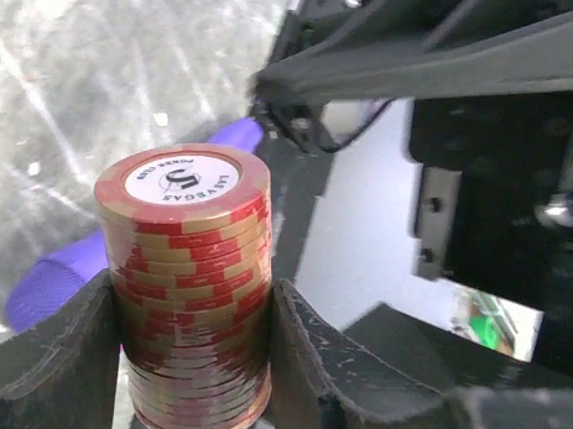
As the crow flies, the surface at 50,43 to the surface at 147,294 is 9.7 inches.
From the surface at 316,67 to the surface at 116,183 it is 2.0 inches.
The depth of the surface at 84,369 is 3.6 inches.
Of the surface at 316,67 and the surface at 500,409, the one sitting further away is the surface at 316,67.
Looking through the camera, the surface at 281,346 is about 4.4 inches away.
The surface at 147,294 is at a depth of 4.4 inches.
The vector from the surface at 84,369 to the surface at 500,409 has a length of 3.1 inches.
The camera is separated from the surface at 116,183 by 4.5 inches.
